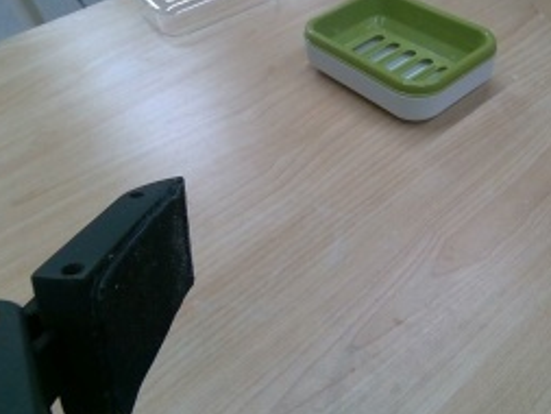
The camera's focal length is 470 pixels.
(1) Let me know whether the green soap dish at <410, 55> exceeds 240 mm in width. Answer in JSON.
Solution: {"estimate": false}
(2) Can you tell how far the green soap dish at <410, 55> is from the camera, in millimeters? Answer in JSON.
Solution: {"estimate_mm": 380}
